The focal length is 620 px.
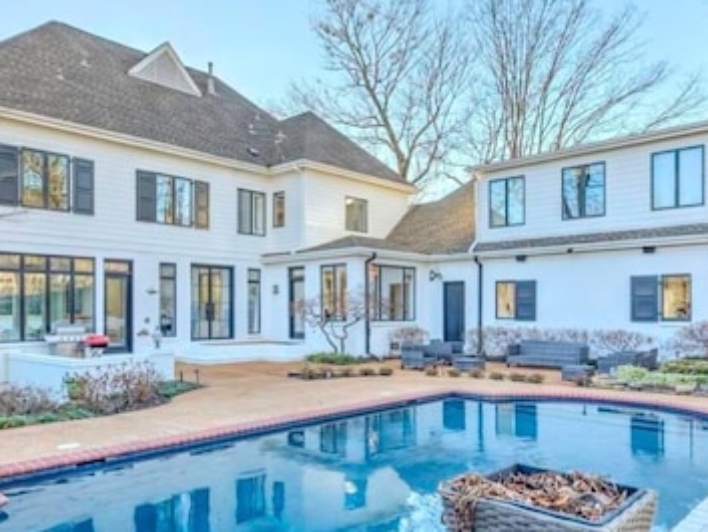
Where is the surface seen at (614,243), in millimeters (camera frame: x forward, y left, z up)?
(15146, -6280, 501)

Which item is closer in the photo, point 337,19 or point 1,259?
point 1,259

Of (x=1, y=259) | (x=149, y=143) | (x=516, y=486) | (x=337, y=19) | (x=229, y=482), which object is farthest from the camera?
(x=337, y=19)

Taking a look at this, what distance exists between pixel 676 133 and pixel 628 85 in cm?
1147

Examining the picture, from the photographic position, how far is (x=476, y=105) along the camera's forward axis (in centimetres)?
2700

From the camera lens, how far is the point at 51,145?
48.0 feet

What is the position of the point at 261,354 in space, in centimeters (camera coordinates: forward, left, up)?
(1759, 262, -253)

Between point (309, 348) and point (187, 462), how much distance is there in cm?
1021

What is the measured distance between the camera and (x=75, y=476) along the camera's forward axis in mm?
6718

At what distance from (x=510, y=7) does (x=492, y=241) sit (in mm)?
12494

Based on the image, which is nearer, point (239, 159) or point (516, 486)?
point (516, 486)

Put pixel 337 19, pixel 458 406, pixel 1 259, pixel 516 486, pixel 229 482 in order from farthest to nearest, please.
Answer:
pixel 337 19 → pixel 1 259 → pixel 458 406 → pixel 229 482 → pixel 516 486

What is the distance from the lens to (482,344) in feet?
56.7

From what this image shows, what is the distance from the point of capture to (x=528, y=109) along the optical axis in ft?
86.0

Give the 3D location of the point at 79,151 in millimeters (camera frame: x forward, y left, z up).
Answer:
(15122, 6592, 2711)

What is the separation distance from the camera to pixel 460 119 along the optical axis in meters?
27.4

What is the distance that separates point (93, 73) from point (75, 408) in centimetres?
1095

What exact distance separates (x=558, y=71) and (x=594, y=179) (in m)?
10.9

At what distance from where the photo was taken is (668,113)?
24.9 meters

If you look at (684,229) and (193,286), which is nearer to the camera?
(684,229)

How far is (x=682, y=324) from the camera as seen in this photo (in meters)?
14.5

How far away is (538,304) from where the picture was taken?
1674 centimetres

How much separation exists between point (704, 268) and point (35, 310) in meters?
15.2
